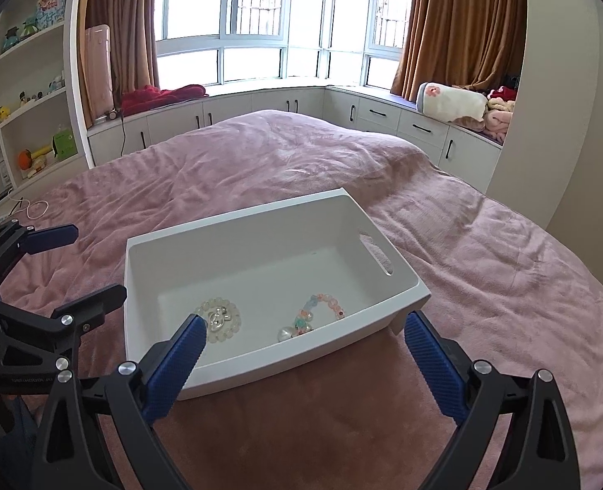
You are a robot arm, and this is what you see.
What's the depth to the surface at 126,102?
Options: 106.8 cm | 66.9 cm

106.8 cm

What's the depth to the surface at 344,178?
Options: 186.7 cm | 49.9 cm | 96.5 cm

49.9 cm

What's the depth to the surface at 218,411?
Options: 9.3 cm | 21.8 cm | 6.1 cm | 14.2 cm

21.8 cm

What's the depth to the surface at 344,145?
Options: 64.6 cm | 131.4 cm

64.6 cm

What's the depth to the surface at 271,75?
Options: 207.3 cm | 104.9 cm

207.3 cm

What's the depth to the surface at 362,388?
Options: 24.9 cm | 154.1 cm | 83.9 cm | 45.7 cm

24.9 cm

